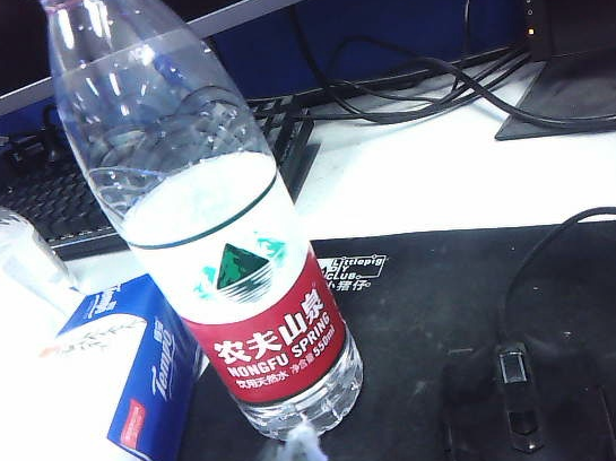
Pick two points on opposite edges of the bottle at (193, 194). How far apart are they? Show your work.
Real size ~ 5.7 cm
Opposite edges: (119, 233), (270, 155)
Size in pixels = sqrt((270 - 119)**2 + (233 - 155)**2) = 170 px
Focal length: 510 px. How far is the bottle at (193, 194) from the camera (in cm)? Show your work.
Depth = focal length * real size / size in pixels = 510 * 5.7 / 170 = 17.1 cm
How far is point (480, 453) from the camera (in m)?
0.187
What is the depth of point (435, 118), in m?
0.476
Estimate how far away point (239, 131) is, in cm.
16.9
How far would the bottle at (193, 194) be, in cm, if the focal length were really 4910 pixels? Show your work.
Depth = focal length * real size / size in pixels = 4910 * 5.7 / 170 = 164.6 cm
